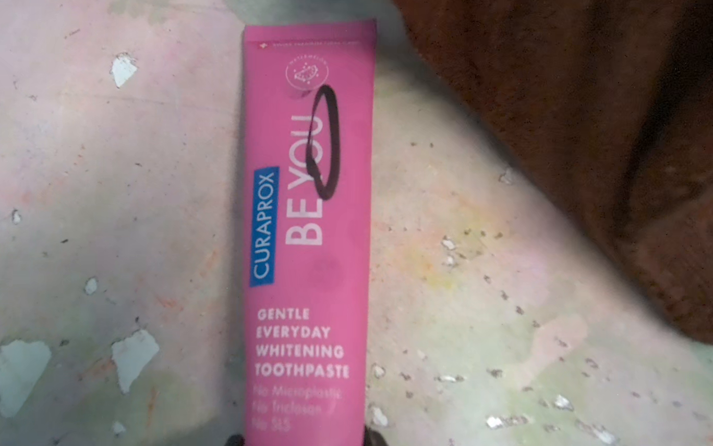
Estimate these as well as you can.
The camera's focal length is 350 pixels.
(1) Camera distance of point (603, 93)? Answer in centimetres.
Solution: 9.6 cm.
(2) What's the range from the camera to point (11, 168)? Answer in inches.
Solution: 4.1 in.
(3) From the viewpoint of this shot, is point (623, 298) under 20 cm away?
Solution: Yes.
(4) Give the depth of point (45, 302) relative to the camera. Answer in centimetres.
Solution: 9.5 cm.
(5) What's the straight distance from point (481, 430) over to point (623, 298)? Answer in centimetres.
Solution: 5.6 cm.
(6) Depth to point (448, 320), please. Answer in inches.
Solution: 4.2 in.
